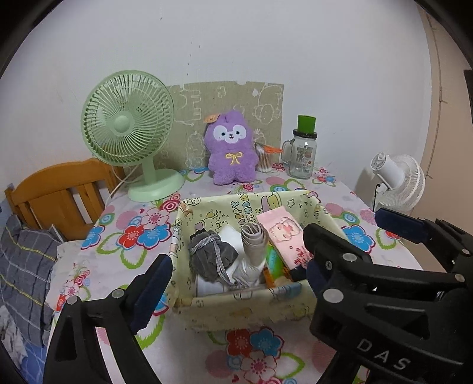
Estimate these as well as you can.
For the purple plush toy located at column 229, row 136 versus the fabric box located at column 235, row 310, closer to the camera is the fabric box.
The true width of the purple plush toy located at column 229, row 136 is 12 cm.
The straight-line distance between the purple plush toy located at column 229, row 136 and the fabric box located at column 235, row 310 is 43 cm.
